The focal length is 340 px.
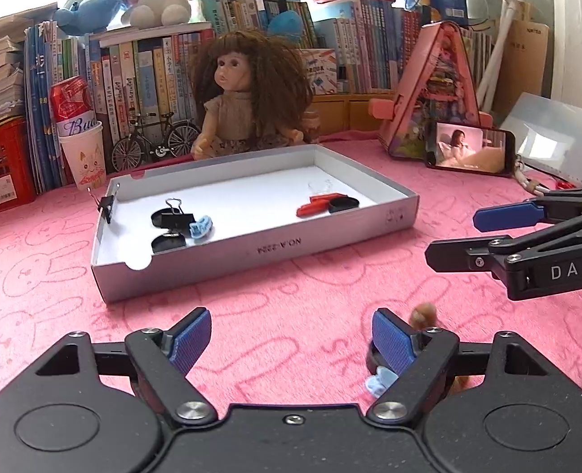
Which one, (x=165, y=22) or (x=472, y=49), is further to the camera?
(x=472, y=49)

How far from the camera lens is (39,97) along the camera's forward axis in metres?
0.408

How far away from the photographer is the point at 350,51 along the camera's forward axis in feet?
2.055

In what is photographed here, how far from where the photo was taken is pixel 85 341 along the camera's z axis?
84 mm

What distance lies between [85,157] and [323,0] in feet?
2.014

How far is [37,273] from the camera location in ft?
0.865

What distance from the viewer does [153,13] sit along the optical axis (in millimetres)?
486

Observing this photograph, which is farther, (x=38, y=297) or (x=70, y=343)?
(x=38, y=297)

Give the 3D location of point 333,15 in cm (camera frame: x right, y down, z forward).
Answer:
(9.5, -49.6, 63.2)

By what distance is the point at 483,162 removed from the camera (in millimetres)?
483

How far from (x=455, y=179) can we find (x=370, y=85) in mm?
352

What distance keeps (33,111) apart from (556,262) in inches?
26.00

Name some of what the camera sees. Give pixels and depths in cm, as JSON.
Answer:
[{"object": "phone", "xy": [472, 149], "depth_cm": 48.4}, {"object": "can", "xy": [73, 104], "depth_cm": 39.2}, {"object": "red clip", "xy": [312, 207], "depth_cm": 35.6}, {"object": "shallow grey-white box lid", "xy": [251, 255], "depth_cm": 26.3}, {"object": "light blue clip", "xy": [379, 381], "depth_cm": 16.0}, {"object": "pink triangular stand", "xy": [431, 93], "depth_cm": 49.2}]

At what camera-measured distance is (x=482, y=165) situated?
485mm

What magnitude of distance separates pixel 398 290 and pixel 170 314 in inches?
6.73

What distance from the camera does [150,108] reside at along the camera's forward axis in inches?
21.56

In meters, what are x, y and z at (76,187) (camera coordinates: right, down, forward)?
(-0.366, -0.083, 0.483)
